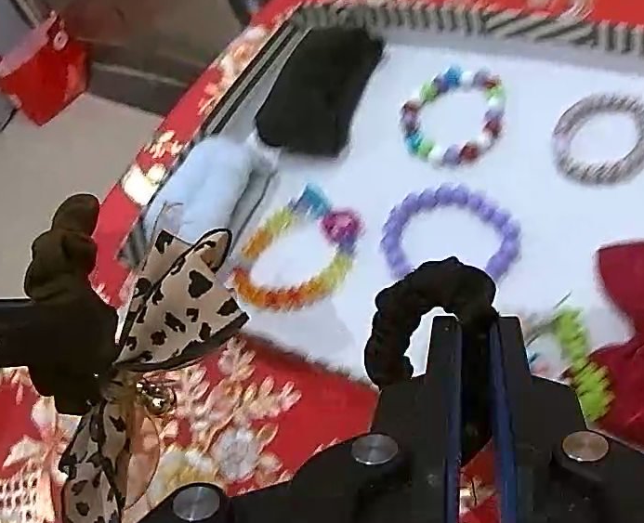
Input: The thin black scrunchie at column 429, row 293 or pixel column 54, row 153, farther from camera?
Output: Pixel column 54, row 153.
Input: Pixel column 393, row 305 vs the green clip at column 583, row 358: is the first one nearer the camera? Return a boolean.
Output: True
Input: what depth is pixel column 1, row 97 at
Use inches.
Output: 95.4in.
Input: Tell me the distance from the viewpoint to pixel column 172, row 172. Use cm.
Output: 34.8cm.
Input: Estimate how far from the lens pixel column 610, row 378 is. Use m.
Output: 0.207m.
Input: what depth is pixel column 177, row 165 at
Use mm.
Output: 351mm.
